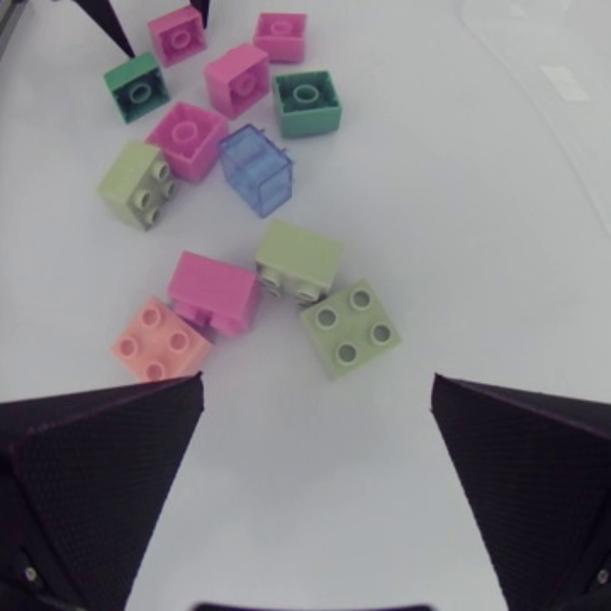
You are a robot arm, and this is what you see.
Going straight from the pink block at (189, 133) to the magenta brick at (238, 73) covers 4 centimetres.
The pale green duplo brick at (347, 321) measures 3 centimetres across.
The scene depth at the magenta brick at (238, 73) is 18 centimetres.
The camera sees the blue brick at (257, 163) at a depth of 16 centimetres.
Between the pink block at (189, 133) and the pale green duplo brick at (347, 321), the one that comes first in depth is the pale green duplo brick.
